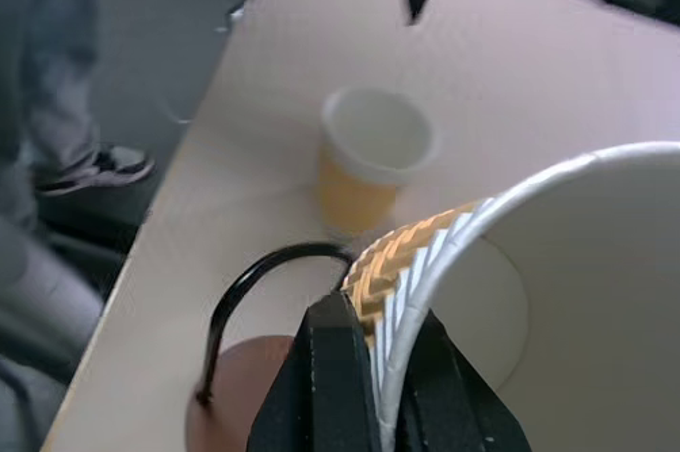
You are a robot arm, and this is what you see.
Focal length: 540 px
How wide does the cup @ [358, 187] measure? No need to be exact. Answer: 6 cm
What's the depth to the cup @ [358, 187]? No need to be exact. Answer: 33 cm
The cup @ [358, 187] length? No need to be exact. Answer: 9 cm
